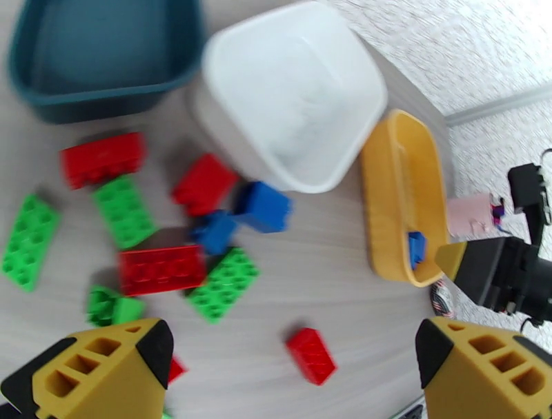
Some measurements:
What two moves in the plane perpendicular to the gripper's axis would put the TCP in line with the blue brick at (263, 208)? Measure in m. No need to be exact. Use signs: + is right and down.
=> -0.02, 0.03
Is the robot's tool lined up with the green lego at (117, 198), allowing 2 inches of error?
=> no
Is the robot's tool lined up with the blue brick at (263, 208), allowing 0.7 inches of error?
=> no
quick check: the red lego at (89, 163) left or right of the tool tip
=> left
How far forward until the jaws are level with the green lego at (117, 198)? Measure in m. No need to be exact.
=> 0.11
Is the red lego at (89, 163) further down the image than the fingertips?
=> no
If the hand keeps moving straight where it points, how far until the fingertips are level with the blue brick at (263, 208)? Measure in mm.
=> 159
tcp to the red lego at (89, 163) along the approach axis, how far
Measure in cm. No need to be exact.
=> 10
